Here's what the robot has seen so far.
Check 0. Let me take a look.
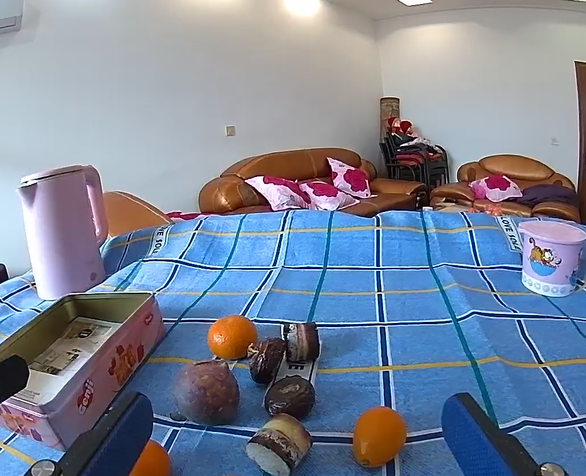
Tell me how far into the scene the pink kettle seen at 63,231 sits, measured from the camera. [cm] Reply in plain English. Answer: Seen from the camera, the pink kettle seen at 63,231 lies at a depth of 48 cm.
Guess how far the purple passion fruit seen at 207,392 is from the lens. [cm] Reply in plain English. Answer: From where the picture was taken, the purple passion fruit seen at 207,392 is about 21 cm away.
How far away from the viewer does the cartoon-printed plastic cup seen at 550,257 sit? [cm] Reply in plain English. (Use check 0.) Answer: Along the camera's viewing axis, the cartoon-printed plastic cup seen at 550,257 is 36 cm out.
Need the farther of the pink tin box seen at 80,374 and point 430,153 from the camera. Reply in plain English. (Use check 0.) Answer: Of the pink tin box seen at 80,374 and point 430,153, the one sitting further away is point 430,153.
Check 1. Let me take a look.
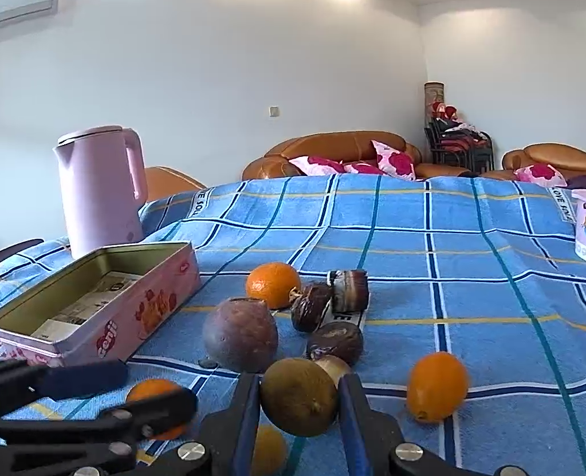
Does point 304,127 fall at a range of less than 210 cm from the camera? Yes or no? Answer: No.
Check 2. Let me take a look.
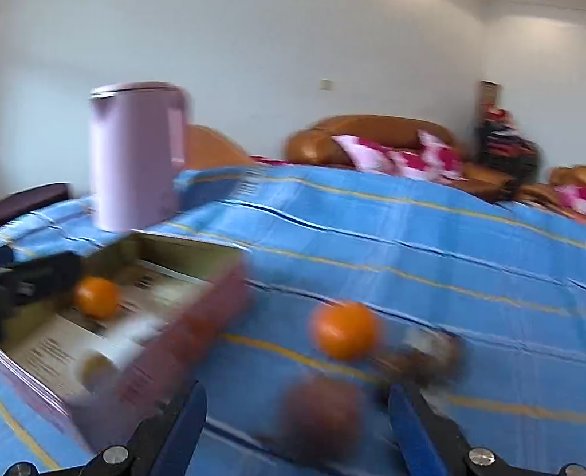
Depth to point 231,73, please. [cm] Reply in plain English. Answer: The range from the camera to point 231,73 is 229 cm.
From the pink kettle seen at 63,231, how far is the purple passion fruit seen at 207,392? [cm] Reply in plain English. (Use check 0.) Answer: Between the pink kettle seen at 63,231 and the purple passion fruit seen at 207,392, the distance is 43 cm.
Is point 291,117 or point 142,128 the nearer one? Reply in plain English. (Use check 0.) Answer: Looking at point 291,117 and point 142,128, the camera sits closer to point 142,128.
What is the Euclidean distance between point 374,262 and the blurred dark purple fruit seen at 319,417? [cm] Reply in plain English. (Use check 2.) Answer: The 3D distance between point 374,262 and the blurred dark purple fruit seen at 319,417 comes to 25 cm.
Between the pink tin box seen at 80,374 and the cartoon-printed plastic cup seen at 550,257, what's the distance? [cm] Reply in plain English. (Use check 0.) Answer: The straight-line distance between the pink tin box seen at 80,374 and the cartoon-printed plastic cup seen at 550,257 is 52 cm.
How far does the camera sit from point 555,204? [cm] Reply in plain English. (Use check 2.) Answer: Measured from the camera, point 555,204 is 253 cm away.
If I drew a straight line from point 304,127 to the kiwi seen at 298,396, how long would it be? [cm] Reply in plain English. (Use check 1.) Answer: As the crow flies, point 304,127 to the kiwi seen at 298,396 is 319 cm.
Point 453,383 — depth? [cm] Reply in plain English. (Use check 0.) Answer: The z-distance from the camera to point 453,383 is 24 cm.
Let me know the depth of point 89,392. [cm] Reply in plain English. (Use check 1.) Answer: Measured from the camera, point 89,392 is 15 cm away.
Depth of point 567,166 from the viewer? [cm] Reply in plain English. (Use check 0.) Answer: From where the picture was taken, point 567,166 is about 304 cm away.
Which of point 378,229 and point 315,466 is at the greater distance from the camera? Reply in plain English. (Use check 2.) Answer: Between point 378,229 and point 315,466, the more distant from the lens is point 378,229.
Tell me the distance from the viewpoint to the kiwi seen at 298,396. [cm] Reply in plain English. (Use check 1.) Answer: The camera sees the kiwi seen at 298,396 at a depth of 10 cm.
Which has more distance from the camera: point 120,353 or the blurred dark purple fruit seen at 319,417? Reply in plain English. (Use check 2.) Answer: Of the two, the blurred dark purple fruit seen at 319,417 and point 120,353, the farther is point 120,353.
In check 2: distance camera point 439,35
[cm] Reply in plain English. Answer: The distance from the camera to point 439,35 is 316 cm.
